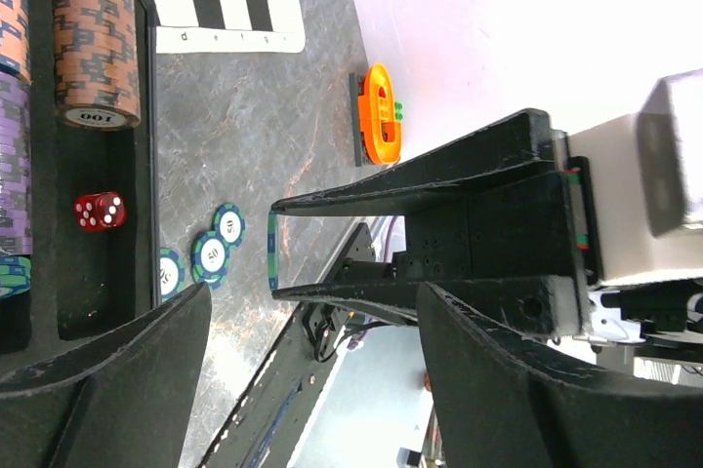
Verify: width of the red die at x=100, y=209 > 1 cm?
yes
